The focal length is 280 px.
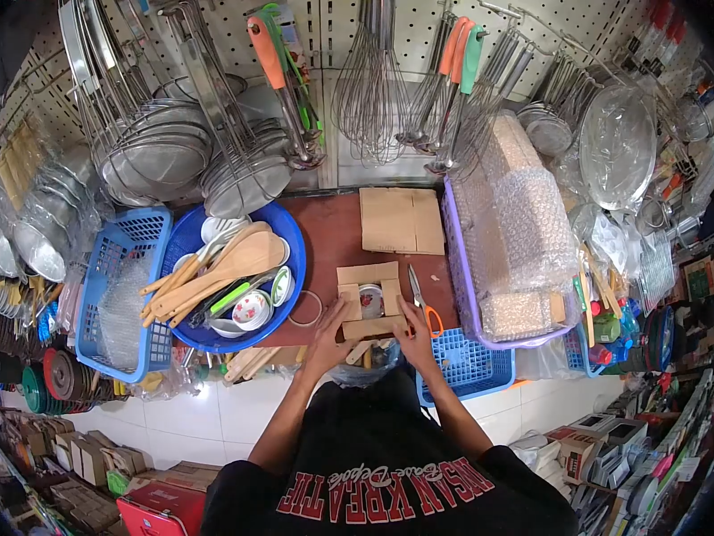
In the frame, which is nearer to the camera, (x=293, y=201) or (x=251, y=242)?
(x=251, y=242)

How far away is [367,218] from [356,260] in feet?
0.343

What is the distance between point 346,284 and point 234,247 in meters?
0.251

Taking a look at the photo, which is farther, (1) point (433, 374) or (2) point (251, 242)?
(2) point (251, 242)

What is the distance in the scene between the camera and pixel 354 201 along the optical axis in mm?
723

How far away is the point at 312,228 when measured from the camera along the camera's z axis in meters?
0.692

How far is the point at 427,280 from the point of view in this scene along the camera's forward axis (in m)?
0.671

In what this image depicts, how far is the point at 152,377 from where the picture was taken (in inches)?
29.81

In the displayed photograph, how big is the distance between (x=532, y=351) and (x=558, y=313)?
557mm

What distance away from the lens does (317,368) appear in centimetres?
49.0

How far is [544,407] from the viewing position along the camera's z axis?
72.60 inches

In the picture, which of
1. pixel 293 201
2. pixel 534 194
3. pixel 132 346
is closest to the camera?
pixel 534 194

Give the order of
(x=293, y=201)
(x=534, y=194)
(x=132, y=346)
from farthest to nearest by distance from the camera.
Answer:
(x=293, y=201), (x=132, y=346), (x=534, y=194)

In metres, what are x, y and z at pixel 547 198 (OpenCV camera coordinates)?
(0.299, -0.109, 0.345)

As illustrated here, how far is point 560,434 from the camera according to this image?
3.665 feet

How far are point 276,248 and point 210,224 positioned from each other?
17.7cm

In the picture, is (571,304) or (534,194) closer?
(534,194)

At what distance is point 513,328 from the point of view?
0.470 metres

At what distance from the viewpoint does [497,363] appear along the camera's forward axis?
39.86 inches

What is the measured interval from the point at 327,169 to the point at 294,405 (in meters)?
0.531

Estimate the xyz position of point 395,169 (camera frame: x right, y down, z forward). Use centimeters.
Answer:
(11.1, -27.9, 74.3)

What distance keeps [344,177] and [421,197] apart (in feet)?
0.745

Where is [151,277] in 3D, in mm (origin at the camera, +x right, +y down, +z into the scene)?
(-447, 19, 478)
